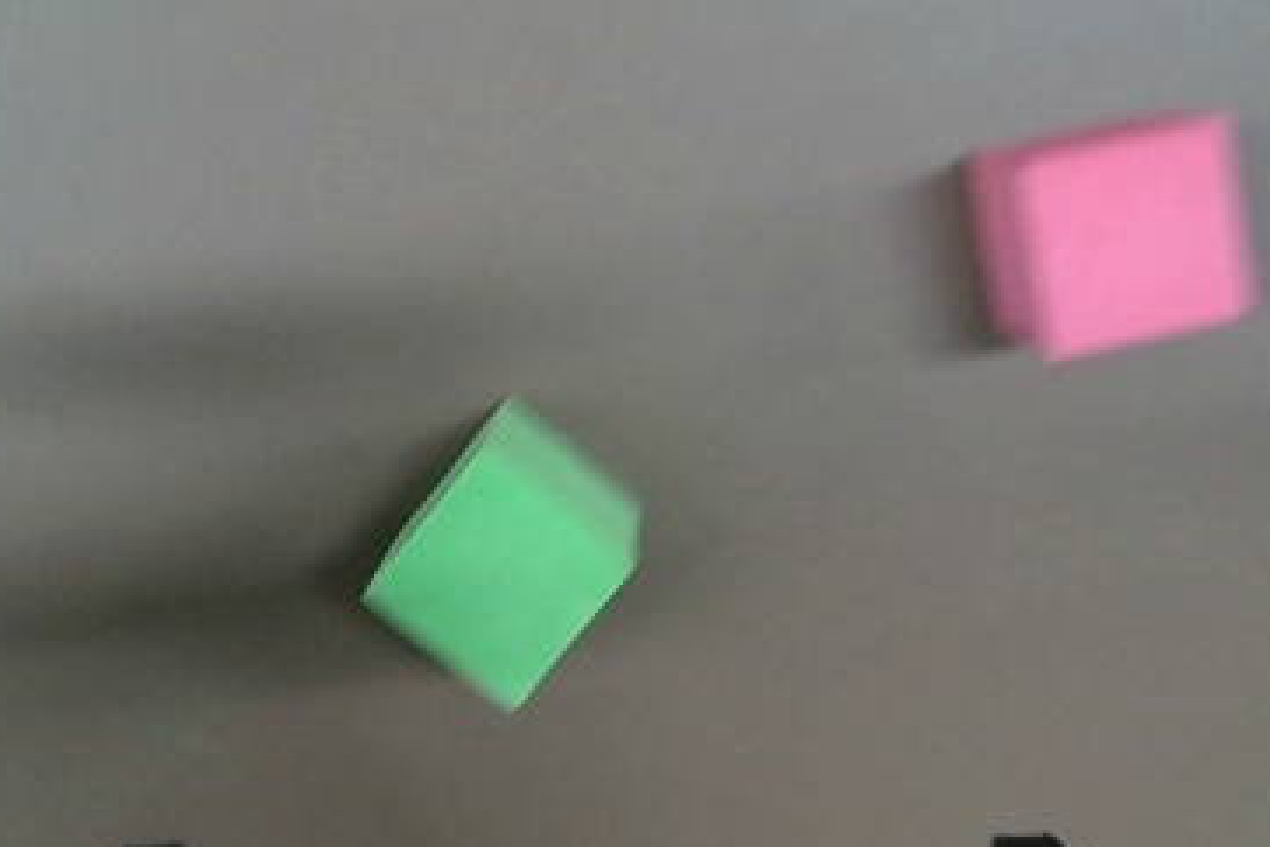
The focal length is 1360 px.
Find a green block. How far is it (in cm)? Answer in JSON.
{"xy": [519, 544], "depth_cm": 39.9}
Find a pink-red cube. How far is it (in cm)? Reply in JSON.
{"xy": [1110, 229], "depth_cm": 38.7}
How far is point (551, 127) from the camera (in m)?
0.43
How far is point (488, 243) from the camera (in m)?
0.44
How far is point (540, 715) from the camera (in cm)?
47.8
